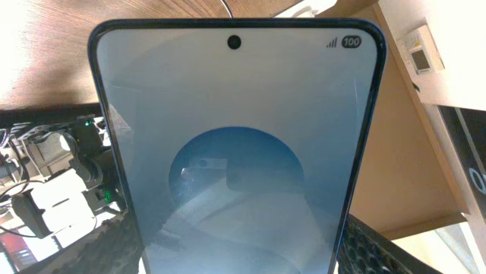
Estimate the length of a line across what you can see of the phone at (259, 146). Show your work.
True size ~ 7.4 cm
Edges: (112, 146), (364, 146)
Size in pixels = 364 - 112 = 252 px
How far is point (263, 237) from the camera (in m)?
0.09
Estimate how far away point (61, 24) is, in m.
0.25
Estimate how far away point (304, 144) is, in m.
0.07
